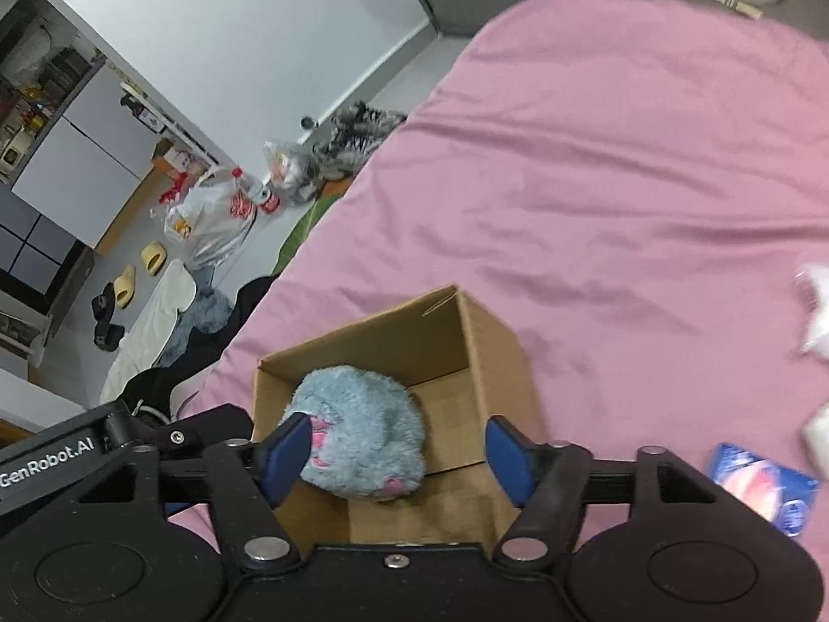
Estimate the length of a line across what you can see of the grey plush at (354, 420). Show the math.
True size ≈ 8.1 cm
Edge pixels: (354, 367), (354, 497)
Size in the image = 497 - 367 = 130 px
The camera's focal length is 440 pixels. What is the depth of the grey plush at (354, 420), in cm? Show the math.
Depth = focal length · true size / size in the image = 440 · 8.1 / 130 = 27.4 cm
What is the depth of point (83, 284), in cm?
209.5
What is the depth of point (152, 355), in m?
1.319
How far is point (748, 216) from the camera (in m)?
0.235
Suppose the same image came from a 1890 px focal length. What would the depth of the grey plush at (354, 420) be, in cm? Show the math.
Depth = focal length · true size / size in the image = 1890 · 8.1 / 130 = 117.8 cm
